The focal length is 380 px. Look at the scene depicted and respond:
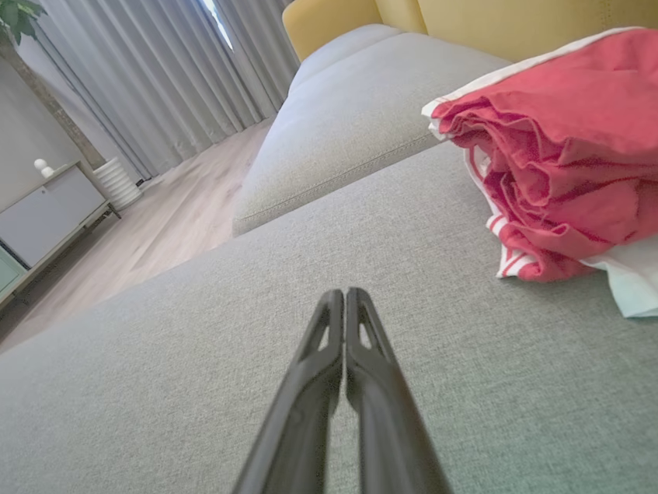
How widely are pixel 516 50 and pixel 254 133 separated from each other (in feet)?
9.222

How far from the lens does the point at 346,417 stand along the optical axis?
17.6 cm

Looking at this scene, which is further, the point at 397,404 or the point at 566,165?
the point at 566,165

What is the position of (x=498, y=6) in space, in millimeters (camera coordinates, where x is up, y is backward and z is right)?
(427, -687, 301)

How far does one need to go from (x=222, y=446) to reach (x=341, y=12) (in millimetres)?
2749

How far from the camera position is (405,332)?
0.660ft

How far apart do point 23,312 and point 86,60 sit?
2.388 meters

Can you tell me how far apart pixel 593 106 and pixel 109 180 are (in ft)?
11.516

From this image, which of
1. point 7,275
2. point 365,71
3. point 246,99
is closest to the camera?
point 365,71

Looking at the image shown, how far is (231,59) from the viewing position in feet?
11.180

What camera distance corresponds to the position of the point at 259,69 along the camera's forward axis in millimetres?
3444

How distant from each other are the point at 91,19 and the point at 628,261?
419.1cm

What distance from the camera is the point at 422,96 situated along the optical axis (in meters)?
0.633

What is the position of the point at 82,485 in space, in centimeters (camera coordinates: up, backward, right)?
(-14.4, -22.3, -14.9)

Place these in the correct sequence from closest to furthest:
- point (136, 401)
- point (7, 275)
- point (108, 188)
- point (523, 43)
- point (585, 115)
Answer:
point (585, 115), point (136, 401), point (523, 43), point (7, 275), point (108, 188)

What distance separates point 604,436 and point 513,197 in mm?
124

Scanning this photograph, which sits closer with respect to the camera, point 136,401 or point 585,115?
point 585,115

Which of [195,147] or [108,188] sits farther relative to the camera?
[195,147]

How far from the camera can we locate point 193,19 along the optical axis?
326.4 cm

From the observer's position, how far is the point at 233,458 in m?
0.188

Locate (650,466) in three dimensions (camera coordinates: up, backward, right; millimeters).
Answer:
(-73, -116, 107)

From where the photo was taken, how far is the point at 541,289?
18.5cm

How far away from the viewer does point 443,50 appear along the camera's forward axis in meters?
0.842
